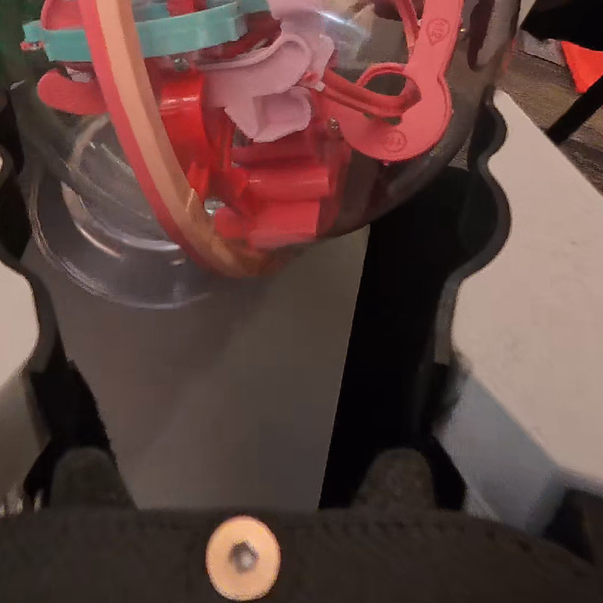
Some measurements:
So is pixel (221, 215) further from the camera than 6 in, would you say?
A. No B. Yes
A
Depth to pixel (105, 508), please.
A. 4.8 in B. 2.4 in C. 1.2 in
B
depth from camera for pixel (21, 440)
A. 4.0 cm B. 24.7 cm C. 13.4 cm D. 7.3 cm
D
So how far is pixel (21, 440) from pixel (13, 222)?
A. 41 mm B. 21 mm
A
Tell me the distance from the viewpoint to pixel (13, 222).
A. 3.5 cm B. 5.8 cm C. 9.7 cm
C
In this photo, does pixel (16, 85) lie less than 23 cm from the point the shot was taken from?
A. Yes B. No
A
